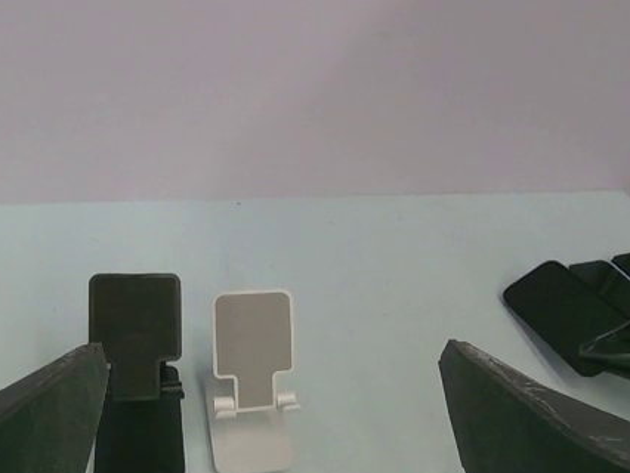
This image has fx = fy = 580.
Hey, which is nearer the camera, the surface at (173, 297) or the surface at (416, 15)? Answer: the surface at (173, 297)
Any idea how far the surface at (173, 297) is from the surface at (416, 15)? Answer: ~17.7 in
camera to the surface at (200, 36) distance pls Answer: ~24.7 in
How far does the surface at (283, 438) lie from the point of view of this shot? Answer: ~18.9 in
